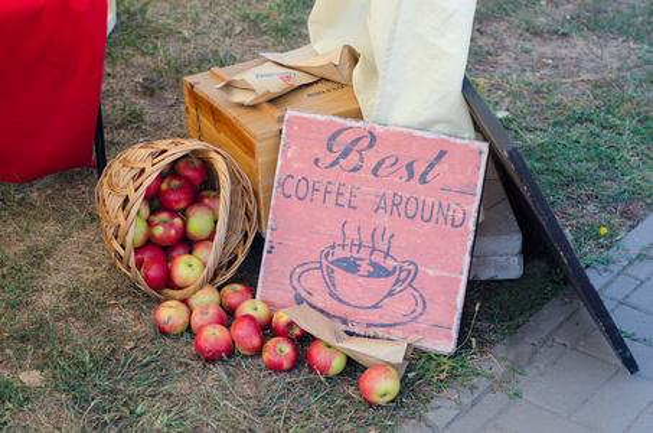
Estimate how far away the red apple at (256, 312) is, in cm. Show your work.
Edge pixels: (236, 308), (270, 323)
Real size: about 13.7 cm
Apparent size = sqrt((270 - 236)^2 + (323 - 308)^2) = 37 px
Focal length: about 650 px
Depth = focal length * real size / apparent size = 650 * 13.7 / 37 = 240.7 cm
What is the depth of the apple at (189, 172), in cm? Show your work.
Edge pixels: (178, 160), (205, 178)
Real size: about 13.3 cm
Apparent size = sqrt((205 - 178)^2 + (178 - 160)^2) = 32 px
Depth = focal length * real size / apparent size = 650 * 13.3 / 32 = 270.2 cm
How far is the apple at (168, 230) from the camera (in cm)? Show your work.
Edge pixels: (148, 228), (185, 228)
Real size: about 14.3 cm
Apparent size = 185 - 148 = 37 px
Depth = focal length * real size / apparent size = 650 * 14.3 / 37 = 251.2 cm
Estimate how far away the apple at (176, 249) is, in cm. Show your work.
Edge pixels: (166, 256), (190, 244)
Real size: about 10.7 cm
Apparent size = sqrt((190 - 166)^2 + (256 - 244)^2) = 27 px
Depth = focal length * real size / apparent size = 650 * 10.7 / 27 = 257.6 cm
